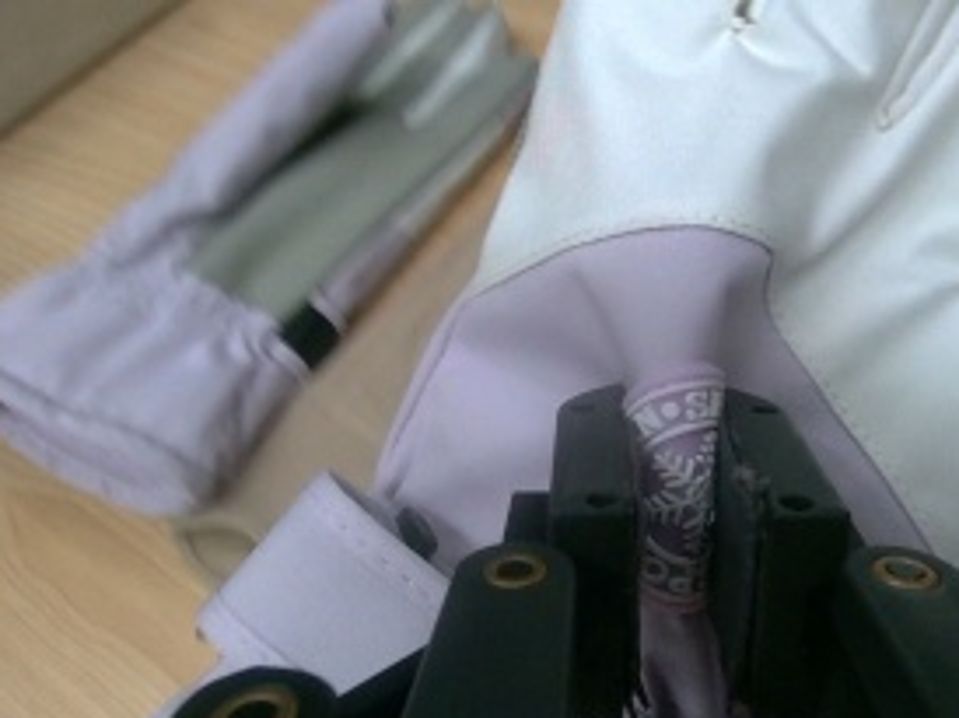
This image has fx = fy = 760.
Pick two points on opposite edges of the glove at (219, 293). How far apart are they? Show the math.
Real span ≈ 22.5 cm
Edges: (34, 456), (505, 43)
Span in pixels = √((505 - 34)² + (456 - 43)²) = 626 px
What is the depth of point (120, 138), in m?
0.344
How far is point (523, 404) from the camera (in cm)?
11.8
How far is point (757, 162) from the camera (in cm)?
11.4
